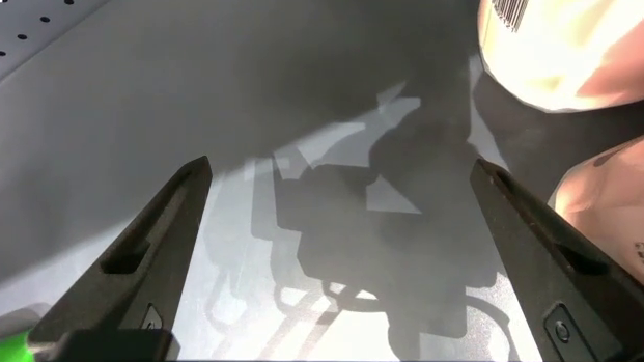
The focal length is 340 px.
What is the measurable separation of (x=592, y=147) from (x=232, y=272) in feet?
0.577

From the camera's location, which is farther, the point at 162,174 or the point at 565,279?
the point at 162,174

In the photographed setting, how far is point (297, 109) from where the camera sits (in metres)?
0.183

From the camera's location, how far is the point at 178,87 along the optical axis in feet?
0.682

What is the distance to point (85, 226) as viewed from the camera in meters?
0.220

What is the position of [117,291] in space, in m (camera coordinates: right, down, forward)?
(-0.044, 0.024, 0.072)

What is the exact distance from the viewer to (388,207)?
0.162 metres

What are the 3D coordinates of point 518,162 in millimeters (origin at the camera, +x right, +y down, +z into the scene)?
(85, -8, 149)

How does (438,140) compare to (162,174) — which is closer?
(438,140)

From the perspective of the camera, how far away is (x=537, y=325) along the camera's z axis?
0.092 m

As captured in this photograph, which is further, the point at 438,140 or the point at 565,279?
the point at 438,140

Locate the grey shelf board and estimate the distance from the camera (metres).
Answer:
[143,119], 0.214 metres

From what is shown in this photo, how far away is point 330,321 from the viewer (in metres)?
0.161

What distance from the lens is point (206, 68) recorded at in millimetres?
202

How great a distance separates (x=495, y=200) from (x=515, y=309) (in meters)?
0.059

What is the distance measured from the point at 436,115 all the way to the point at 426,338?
3.95 inches

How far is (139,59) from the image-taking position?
0.720 ft

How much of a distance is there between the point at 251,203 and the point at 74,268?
0.137 metres
